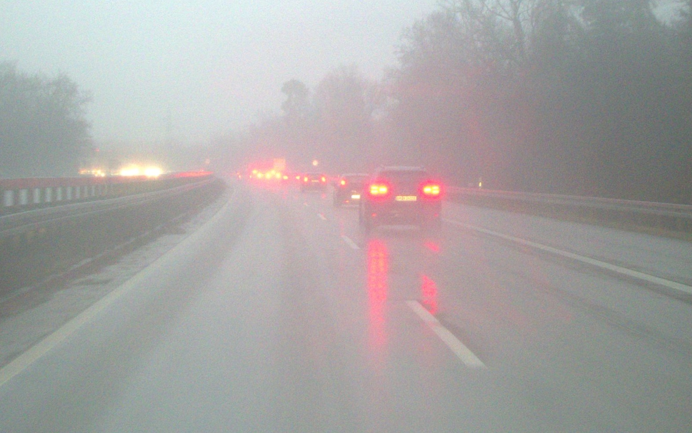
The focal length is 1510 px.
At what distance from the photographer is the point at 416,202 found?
35.1 metres

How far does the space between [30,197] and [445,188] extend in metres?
13.2

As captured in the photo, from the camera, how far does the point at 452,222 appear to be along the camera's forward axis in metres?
35.3

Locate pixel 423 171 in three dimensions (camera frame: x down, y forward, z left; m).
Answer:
(-1.03, 35.14, -1.80)

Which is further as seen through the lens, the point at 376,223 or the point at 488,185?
the point at 488,185

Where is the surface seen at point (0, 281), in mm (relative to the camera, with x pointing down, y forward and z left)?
(665, 15511, 3559)

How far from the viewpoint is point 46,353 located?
40.5 ft

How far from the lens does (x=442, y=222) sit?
35.3 m

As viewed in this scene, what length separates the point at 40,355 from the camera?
12.1 m

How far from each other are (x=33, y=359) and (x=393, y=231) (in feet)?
76.8

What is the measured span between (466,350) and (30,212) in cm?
1272

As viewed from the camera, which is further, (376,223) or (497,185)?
(497,185)

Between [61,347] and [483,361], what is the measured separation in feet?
12.0

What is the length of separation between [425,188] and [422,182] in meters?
0.17

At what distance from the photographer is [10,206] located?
22.8 m

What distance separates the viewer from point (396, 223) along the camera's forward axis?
35.1 metres

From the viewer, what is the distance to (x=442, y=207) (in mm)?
35078

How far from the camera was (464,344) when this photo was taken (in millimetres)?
13441

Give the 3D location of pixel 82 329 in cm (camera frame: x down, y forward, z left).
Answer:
(106, 1427, 249)

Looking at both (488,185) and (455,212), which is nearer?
(455,212)

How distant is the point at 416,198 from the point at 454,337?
834 inches
